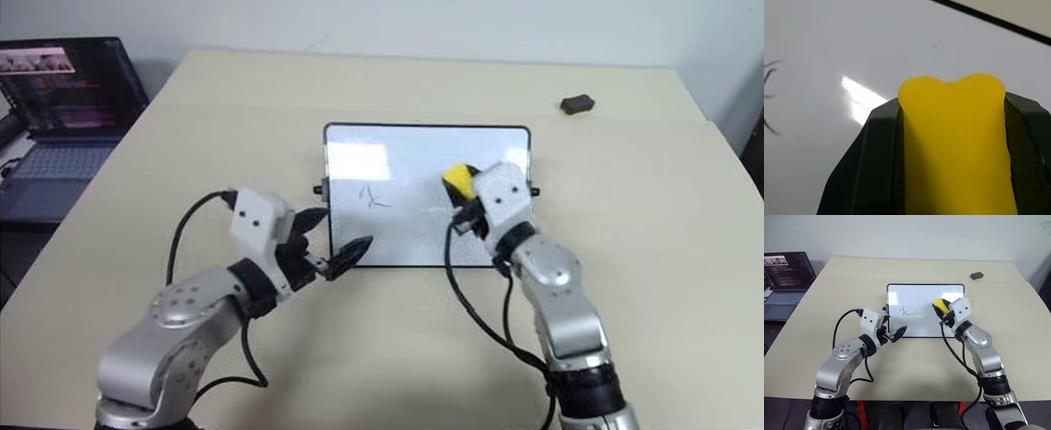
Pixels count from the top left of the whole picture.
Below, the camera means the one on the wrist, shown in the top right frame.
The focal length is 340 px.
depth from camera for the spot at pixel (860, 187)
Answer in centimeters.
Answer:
7 cm
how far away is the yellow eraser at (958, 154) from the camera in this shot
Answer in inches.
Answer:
4 in
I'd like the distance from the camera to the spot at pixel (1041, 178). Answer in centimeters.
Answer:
7 cm
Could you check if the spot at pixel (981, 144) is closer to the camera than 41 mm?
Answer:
No
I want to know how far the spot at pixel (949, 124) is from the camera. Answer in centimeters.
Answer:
9 cm
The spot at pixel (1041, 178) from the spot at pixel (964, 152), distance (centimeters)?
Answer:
3 cm
